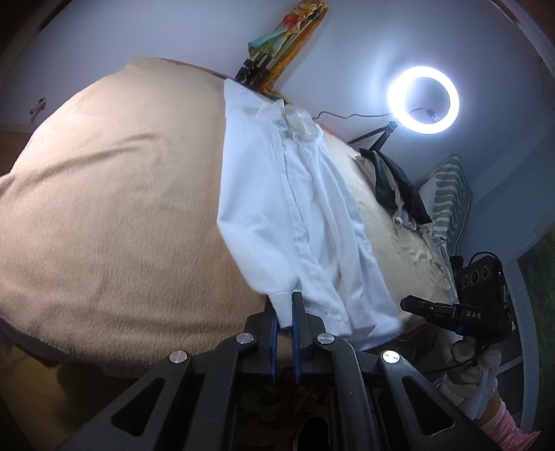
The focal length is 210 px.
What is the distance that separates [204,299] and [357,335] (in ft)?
0.519

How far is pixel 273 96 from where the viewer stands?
50.0 centimetres

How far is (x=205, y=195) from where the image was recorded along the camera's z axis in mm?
188

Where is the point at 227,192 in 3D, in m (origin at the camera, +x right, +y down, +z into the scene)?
(-0.051, -0.047, 0.203)

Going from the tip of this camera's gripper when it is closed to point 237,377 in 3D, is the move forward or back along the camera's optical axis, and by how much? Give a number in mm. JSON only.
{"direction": "back", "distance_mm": 69}

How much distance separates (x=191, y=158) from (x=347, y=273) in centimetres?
21.9

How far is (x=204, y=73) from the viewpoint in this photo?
366 mm

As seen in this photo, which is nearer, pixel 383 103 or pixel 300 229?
pixel 300 229

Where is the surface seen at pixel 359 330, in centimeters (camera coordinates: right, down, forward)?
(8.5, 9.6, 19.9)

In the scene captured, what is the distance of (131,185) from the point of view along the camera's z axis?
0.146 metres

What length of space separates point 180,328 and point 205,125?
257mm

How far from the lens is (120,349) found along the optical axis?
0.088 m

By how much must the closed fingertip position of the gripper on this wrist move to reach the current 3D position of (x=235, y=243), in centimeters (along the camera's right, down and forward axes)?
(-3.4, -3.2, 3.5)

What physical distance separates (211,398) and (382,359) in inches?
2.37

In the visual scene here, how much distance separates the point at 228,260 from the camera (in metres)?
0.168

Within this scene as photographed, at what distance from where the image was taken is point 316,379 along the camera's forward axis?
67 millimetres

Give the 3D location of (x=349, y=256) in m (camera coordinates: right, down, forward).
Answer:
(0.088, 0.021, 0.258)

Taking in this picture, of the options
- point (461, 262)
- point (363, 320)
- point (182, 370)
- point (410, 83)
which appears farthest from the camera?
point (461, 262)

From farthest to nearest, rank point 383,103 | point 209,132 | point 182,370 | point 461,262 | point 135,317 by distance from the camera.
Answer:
point 461,262, point 383,103, point 209,132, point 135,317, point 182,370

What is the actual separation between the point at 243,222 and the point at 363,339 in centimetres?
17.7

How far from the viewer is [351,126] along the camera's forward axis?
667 millimetres

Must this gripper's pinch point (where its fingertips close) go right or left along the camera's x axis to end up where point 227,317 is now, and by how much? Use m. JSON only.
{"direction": "left", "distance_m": 0.037}

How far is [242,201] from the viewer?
0.210m

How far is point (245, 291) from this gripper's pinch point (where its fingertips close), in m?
0.040

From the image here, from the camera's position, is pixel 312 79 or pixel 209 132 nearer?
pixel 209 132

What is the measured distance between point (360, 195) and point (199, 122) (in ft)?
1.128

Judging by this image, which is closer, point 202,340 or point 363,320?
point 202,340
